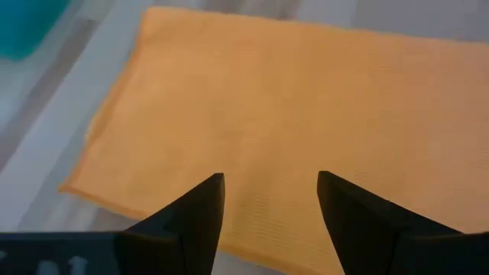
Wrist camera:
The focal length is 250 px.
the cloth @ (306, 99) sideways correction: Right by 0.028 m
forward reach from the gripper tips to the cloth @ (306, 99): 0.061 m
